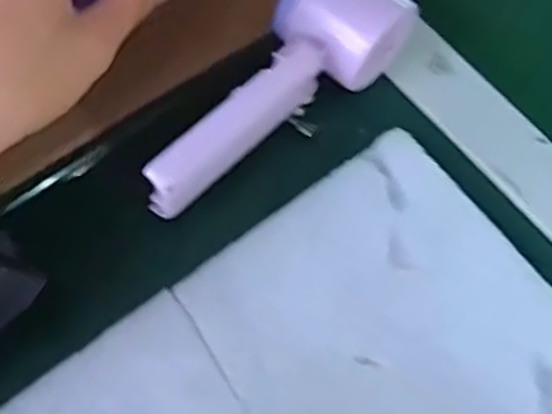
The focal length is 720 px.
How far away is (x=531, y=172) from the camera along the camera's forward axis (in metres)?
0.375

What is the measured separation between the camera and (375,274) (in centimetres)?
33.9

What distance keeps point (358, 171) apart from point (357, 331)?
7.8 cm

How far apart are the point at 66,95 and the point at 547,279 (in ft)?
0.776

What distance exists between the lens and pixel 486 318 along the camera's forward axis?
33.3 centimetres

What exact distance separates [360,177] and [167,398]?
135mm

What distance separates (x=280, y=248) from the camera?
0.343 meters

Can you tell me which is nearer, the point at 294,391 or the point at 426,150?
the point at 294,391

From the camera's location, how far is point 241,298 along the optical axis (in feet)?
1.092

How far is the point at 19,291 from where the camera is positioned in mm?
300

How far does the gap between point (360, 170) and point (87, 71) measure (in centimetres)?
14.1

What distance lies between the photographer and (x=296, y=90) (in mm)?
351

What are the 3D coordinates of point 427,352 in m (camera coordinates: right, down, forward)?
(0.067, 0.064, 0.326)

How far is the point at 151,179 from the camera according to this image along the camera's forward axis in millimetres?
310

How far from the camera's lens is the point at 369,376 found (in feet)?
1.057

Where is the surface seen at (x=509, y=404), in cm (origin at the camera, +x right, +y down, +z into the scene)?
(10.1, 8.5, 32.0)

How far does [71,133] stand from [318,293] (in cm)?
14.7

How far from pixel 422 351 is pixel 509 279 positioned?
0.181 ft

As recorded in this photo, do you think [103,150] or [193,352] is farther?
[103,150]

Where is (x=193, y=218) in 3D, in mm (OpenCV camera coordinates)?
(-42, 5, 366)
